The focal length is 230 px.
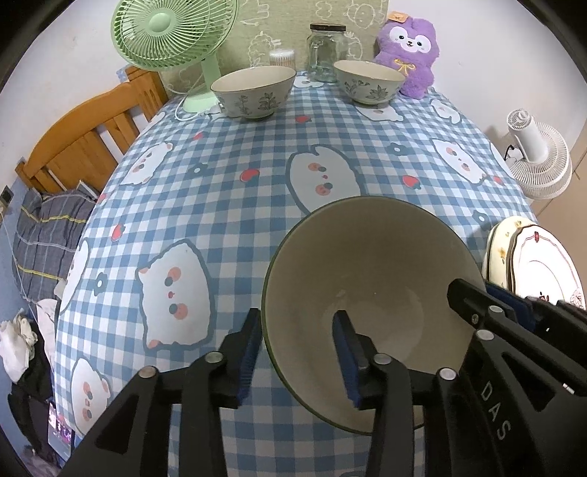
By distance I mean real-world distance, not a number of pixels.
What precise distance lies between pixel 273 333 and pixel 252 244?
0.384ft

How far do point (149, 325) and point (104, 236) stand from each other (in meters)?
0.152

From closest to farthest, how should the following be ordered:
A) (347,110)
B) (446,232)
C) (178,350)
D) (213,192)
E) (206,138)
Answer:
(446,232)
(178,350)
(213,192)
(206,138)
(347,110)

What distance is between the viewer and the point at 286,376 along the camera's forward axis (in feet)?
0.270

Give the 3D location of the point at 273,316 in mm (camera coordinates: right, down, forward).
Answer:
(-9, 35, 96)

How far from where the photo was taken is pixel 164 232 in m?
0.214

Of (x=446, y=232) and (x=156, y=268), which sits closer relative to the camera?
(x=446, y=232)

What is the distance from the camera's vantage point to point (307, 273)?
0.122m

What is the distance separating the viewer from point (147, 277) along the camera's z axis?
7.40 inches

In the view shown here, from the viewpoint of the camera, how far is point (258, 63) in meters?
0.424

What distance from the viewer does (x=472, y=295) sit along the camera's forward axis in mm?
89

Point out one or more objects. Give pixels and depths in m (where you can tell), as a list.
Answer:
- checked tablecloth (227, 190): 0.237 m
- glass jar (326, 49)
- green fan (175, 31)
- large plain bowl (367, 264): 0.139 m
- white fan (541, 160)
- purple plush toy (408, 46)

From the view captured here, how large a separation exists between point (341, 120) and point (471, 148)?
238 mm

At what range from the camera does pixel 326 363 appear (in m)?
0.111

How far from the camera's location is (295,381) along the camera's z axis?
8.4 cm

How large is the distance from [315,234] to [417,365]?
4.01 inches

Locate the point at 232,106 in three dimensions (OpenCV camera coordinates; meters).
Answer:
(-0.085, -0.185, 0.269)

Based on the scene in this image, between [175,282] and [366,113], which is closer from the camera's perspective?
[175,282]
